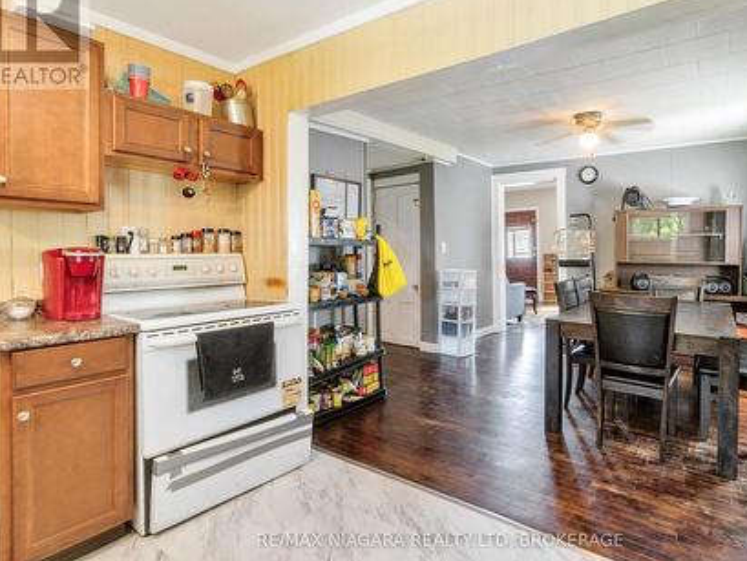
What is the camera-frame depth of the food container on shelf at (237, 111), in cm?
292.4
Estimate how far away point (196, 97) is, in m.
2.714
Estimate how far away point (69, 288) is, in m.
2.105
